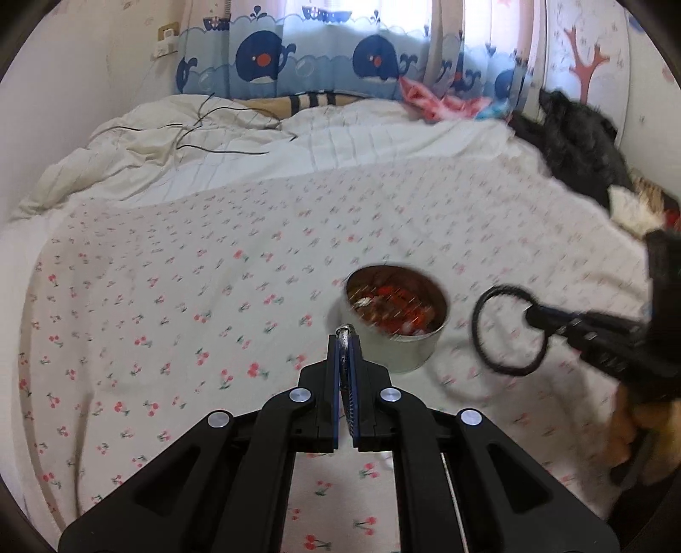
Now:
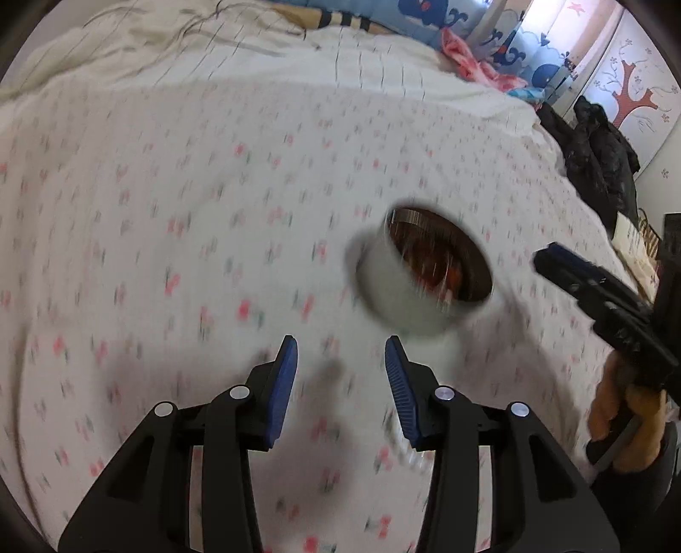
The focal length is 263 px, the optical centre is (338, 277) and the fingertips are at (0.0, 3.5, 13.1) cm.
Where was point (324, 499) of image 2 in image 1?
[318, 502]
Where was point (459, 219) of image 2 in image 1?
[430, 265]
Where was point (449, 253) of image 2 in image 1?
[416, 298]
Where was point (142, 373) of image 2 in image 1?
[184, 420]
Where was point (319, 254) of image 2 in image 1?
[306, 322]
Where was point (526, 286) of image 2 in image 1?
[503, 304]
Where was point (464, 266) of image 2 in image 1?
[435, 304]
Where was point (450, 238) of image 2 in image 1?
[413, 285]
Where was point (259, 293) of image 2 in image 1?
[264, 356]
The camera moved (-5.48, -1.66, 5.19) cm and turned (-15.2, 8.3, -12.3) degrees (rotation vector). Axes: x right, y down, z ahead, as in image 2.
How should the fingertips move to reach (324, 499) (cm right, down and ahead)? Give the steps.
In image 1: (318, 502)
Lens distortion: significant, but it mostly cancels in the depth
Without the rotation = (318, 502) rotated by (15.2, -8.3, 12.3) degrees = (251, 395)
Disparity in y = 395 - 499 = -104 px
Pixels from centre = 395 - 277 = 118 px
Depth = (focal length * move down - pixels from centre * move ahead) / disparity = (263 * (-1.66) - 118 * 5.19) / (-104) = (-436.58 - 612.42) / (-104) = -1049 / (-104) = 10.1 cm
Right of the camera ≈ -0.8 cm
Down from the camera ≈ 11.6 cm
From the fingertips = (right, down, depth) - fingertips = (-0.8, 11.6, 10.1) - (0.0, 3.5, 13.1) = (-0.8, 8.1, -3.0) cm
Between the fingers? no
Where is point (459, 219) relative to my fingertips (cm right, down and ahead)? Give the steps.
In image 1: (430, 265)
Lens distortion: too large to triangulate
Depth ≈ 27.0 cm
Right of the camera ≈ 13.7 cm
Down from the camera ≈ -6.6 cm
From the fingertips = (right, down, depth) - fingertips = (13.7, -6.6, 27.0) - (0.0, 3.5, 13.1) = (13.7, -10.1, 13.9) cm
Between the fingers? no
